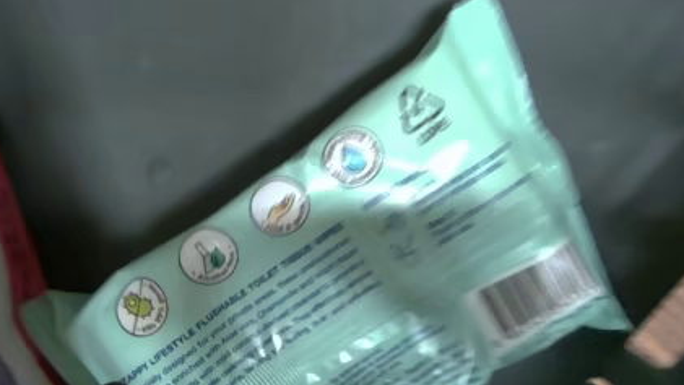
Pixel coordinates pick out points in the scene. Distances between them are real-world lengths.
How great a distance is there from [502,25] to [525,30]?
1.5cm

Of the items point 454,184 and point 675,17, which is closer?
point 454,184

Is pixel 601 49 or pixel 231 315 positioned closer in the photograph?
pixel 231 315

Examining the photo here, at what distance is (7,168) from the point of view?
0.439 ft

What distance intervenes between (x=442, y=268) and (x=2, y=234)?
3.93 inches

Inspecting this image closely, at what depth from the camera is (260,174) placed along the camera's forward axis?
0.139m

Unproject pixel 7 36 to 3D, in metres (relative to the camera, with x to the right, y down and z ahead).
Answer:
(-0.082, -0.038, 0.131)

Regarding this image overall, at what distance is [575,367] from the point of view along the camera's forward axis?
13.7 cm

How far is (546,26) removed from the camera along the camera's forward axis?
0.141 m

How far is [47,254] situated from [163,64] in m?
0.058

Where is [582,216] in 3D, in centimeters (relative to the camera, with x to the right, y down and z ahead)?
(6.6, 0.7, 14.5)

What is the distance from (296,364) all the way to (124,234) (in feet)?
0.190

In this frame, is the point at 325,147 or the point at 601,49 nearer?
the point at 325,147

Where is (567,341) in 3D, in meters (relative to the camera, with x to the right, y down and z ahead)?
(0.060, 0.040, 0.139)

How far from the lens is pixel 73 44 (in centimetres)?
13.3

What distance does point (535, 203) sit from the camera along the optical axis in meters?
0.123

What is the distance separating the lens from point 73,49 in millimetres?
133

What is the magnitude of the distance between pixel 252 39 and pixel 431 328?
0.084m

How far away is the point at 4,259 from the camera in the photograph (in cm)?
11.4

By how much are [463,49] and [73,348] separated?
11.3 centimetres

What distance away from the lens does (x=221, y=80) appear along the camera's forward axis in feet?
0.446
